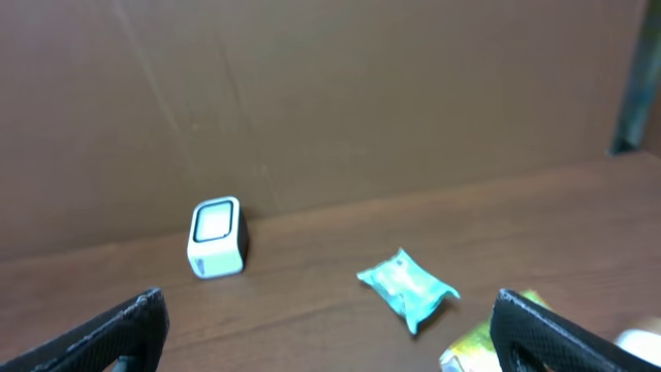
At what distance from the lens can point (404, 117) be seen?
608 mm

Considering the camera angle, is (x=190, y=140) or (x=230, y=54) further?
(x=190, y=140)

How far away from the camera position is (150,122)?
0.623 metres

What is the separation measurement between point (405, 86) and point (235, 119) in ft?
1.015

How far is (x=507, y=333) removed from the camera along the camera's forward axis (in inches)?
3.40

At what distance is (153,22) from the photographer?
0.533 m

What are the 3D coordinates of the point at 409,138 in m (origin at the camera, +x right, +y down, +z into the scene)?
(0.154, -0.085, 0.630)

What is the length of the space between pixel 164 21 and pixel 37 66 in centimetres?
25.1

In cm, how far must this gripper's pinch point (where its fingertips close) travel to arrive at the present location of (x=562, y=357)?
5.5

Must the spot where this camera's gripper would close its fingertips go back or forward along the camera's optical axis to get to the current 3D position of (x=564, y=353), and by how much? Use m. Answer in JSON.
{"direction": "back", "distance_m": 0.028}

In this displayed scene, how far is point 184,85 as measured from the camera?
0.585 m

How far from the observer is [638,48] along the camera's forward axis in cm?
53.8

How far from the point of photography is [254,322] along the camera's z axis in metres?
0.490

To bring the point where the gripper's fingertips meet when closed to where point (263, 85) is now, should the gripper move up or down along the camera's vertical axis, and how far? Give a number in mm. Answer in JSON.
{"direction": "up", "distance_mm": 207}

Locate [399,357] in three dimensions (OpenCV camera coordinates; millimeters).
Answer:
(86, 207, 400)

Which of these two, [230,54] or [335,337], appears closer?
[335,337]

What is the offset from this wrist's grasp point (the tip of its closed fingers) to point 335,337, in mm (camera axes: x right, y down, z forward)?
(10, 167, 345)

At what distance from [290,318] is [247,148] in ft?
1.071

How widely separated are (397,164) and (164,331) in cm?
59.7

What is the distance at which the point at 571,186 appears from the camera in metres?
0.593

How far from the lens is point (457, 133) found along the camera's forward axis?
24.51 inches

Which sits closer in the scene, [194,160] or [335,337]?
[335,337]

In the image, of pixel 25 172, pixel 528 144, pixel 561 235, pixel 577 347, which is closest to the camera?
pixel 577 347

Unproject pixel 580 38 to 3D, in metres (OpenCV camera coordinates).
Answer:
(0.407, -0.234, 0.532)

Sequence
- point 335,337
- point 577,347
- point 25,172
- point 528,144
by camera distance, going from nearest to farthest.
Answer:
point 577,347, point 335,337, point 528,144, point 25,172

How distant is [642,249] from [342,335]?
0.425 meters

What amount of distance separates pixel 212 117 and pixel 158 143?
0.126 m
